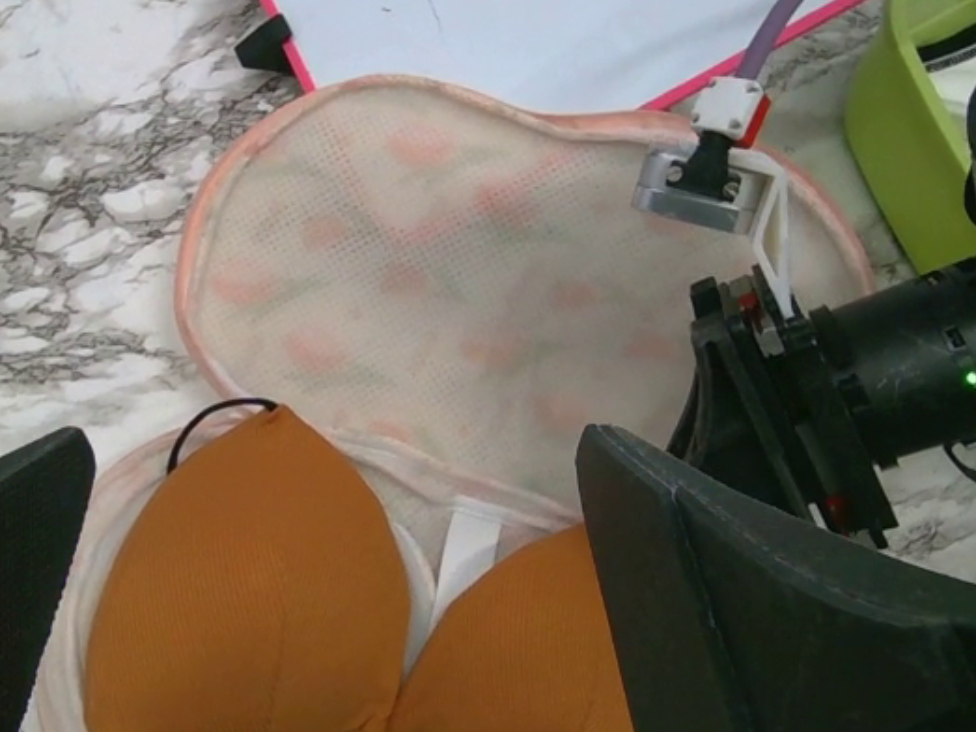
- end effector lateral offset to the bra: 3.8 centimetres left
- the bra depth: 29.1 centimetres
